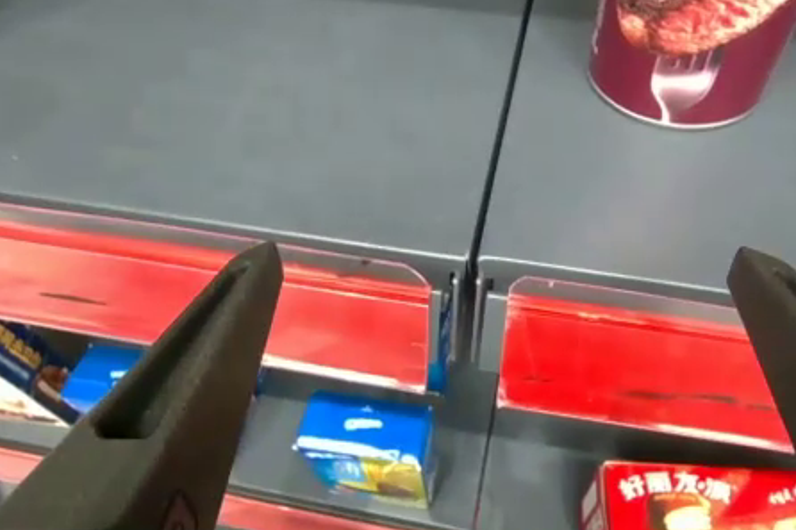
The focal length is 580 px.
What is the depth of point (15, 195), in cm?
20.4
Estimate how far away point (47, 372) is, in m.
0.556
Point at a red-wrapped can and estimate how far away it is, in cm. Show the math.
Position in the image: (698, 16)
Opposite edges: (593, 44), (786, 44)
Span in the image = 786 - 593 = 193 px
True span ≈ 6.7 cm
Depth = focal length · true span / span in the image = 580 · 6.7 / 193 = 20.1 cm
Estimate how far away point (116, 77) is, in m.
0.244
